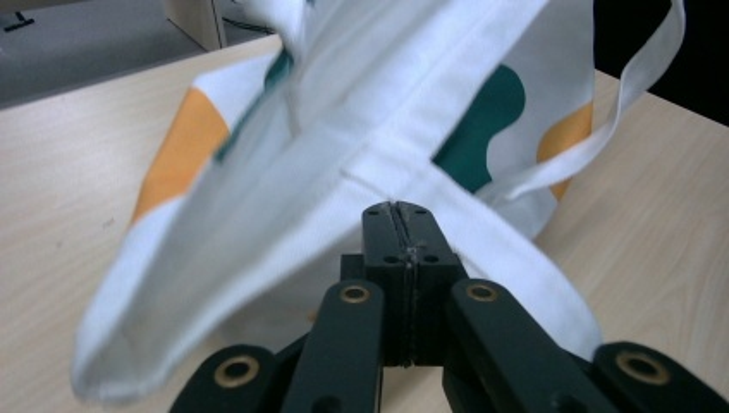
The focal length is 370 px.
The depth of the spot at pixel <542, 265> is 126 millimetres.
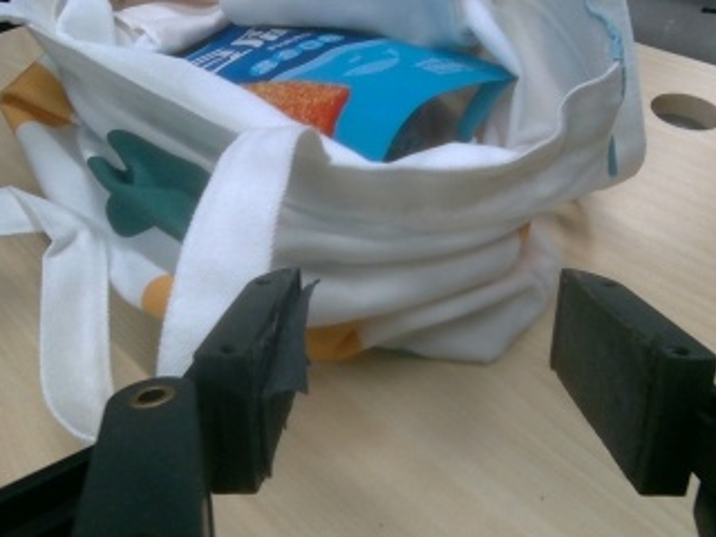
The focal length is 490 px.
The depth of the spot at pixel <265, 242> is 117 millimetres.
